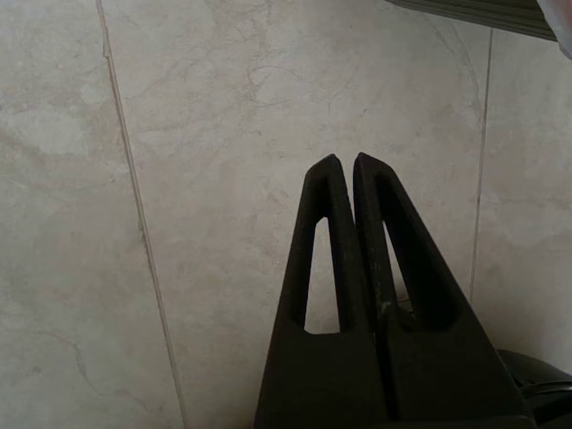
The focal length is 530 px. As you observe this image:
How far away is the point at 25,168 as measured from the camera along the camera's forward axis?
0.357 meters

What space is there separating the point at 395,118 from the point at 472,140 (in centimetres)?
8.5

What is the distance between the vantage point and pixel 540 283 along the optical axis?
576 millimetres

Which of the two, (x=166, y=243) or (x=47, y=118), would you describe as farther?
(x=166, y=243)

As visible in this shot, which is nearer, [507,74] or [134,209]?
[134,209]

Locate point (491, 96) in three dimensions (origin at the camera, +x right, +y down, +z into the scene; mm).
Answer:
(180, -104, 459)

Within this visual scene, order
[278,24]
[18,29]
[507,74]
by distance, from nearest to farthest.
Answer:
[18,29] → [278,24] → [507,74]

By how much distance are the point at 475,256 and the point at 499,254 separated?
0.030 meters

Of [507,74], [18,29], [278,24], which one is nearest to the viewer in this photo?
[18,29]

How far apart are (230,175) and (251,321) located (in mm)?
138

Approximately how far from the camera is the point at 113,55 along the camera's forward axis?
347mm

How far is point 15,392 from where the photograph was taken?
0.420 meters

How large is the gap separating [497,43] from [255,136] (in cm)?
22.3

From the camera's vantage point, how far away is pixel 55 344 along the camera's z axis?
0.415 metres

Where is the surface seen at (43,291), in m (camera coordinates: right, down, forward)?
(-0.176, 0.055, 0.395)

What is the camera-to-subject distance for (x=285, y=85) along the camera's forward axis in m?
0.393

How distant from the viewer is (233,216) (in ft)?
1.385

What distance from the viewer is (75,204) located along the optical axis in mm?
378

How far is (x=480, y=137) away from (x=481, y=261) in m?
0.133

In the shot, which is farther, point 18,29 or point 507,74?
point 507,74

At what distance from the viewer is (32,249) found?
14.98 inches

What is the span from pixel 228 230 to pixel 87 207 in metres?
0.105

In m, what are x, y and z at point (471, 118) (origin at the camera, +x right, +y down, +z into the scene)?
(0.163, -0.084, 0.461)
